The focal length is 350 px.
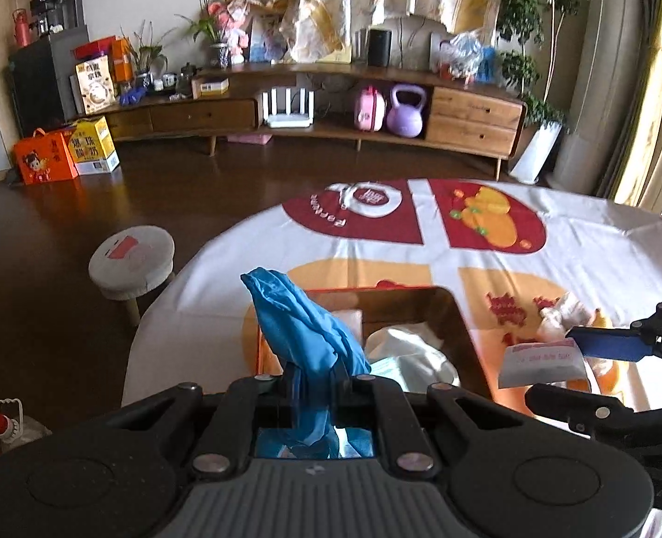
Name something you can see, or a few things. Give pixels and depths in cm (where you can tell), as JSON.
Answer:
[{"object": "red-capped bottle", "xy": [5, 425]}, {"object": "long wooden cabinet", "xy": [475, 111], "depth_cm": 151.4}, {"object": "open red box", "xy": [452, 330], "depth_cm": 31.0}, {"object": "round stool", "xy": [138, 265], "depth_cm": 85.7}, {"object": "blue rubber glove", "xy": [307, 330], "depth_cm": 13.7}]

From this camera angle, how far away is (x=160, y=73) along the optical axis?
166.1 centimetres

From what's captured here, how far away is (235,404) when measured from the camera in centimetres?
8.1

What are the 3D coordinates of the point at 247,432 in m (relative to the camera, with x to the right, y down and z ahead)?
(-0.018, 0.036, 0.069)

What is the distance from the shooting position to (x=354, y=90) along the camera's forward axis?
1747 mm

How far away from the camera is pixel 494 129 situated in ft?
5.124

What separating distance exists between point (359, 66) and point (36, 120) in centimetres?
198.4

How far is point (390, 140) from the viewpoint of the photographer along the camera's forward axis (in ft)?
5.414

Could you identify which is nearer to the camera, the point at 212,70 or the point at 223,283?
the point at 223,283

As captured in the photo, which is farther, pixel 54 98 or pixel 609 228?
pixel 54 98

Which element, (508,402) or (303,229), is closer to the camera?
(508,402)

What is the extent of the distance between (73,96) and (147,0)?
2.353 ft

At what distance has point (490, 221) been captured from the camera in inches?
21.29

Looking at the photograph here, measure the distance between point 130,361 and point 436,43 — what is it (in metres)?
2.001

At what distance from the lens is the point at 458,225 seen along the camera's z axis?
20.52 inches

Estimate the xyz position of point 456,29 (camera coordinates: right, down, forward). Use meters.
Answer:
(0.667, -1.243, 1.405)

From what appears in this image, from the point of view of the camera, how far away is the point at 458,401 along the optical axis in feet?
0.277

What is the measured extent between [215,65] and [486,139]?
4.826 ft
